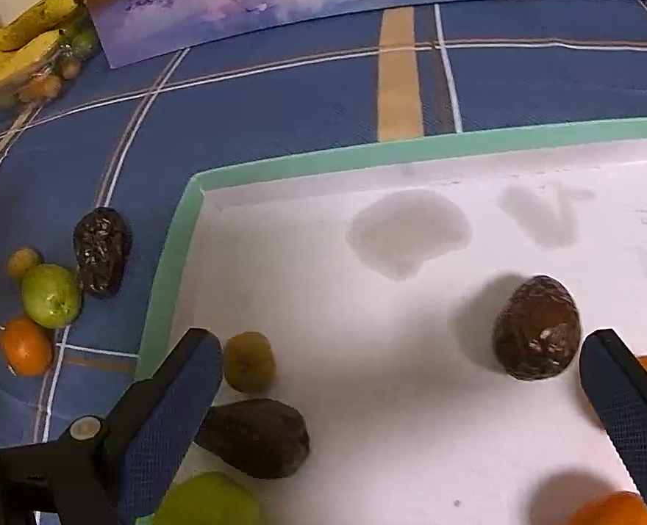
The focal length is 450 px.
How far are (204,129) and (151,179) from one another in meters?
0.051

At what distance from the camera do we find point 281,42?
341 millimetres

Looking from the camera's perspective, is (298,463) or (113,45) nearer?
(298,463)

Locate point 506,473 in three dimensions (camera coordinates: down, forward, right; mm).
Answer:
(84, 150, 66)

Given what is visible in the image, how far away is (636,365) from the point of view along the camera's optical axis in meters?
0.079

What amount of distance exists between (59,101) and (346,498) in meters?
0.464

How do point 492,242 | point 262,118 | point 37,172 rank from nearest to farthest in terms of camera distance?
point 492,242 < point 262,118 < point 37,172

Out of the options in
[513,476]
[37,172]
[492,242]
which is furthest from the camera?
[37,172]

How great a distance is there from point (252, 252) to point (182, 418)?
0.483 ft

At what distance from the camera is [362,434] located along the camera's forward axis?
0.175 meters

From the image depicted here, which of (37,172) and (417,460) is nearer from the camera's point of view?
(417,460)

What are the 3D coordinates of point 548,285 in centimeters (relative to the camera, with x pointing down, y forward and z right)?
(1.1, 15.9, 8.6)

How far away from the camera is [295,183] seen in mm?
235

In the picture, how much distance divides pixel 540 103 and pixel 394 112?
8.9cm

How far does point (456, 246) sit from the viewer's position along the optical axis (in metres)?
0.205

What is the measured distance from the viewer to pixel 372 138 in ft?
0.809

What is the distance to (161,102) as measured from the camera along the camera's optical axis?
337 millimetres

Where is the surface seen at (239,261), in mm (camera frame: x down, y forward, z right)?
(0, 234, -44)

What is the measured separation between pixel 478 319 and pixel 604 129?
11.6 centimetres

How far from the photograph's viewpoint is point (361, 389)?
0.604 ft

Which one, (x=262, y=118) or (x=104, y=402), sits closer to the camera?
(x=104, y=402)

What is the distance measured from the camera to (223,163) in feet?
0.901

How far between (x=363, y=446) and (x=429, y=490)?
32mm
